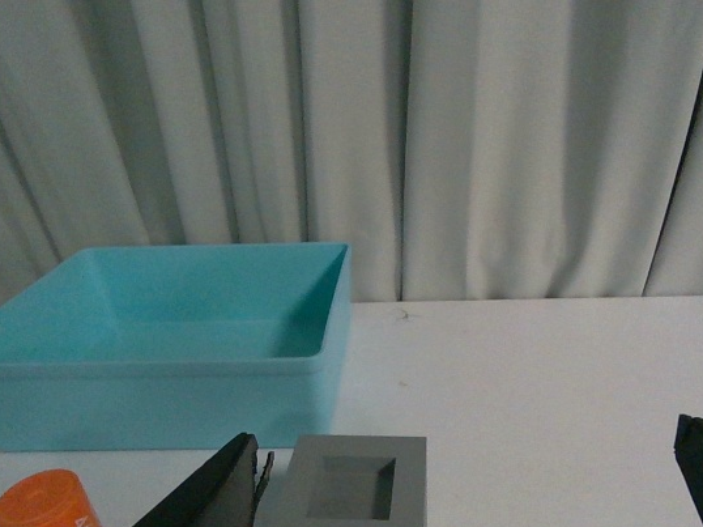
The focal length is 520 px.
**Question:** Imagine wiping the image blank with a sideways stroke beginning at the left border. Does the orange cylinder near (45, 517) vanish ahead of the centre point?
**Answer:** yes

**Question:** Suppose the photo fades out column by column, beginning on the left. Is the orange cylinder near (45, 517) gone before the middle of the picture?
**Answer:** yes

